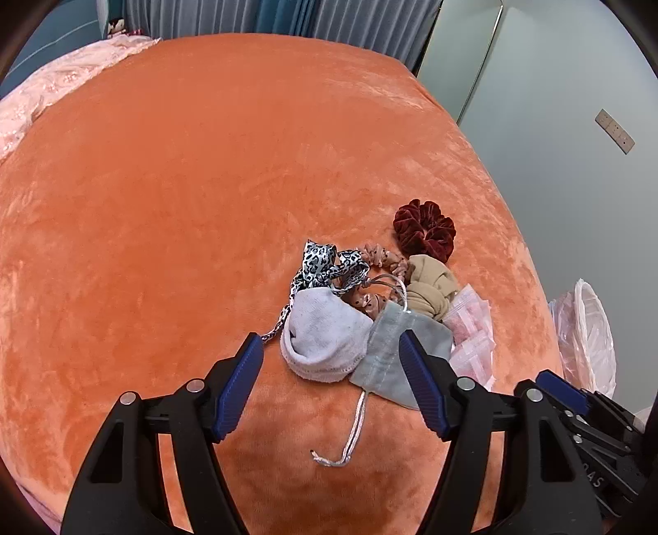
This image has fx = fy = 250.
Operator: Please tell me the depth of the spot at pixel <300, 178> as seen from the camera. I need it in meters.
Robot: 0.284 m
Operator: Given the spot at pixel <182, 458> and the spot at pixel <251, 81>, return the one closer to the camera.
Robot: The spot at pixel <182, 458>
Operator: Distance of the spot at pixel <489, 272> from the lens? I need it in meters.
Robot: 0.277 m
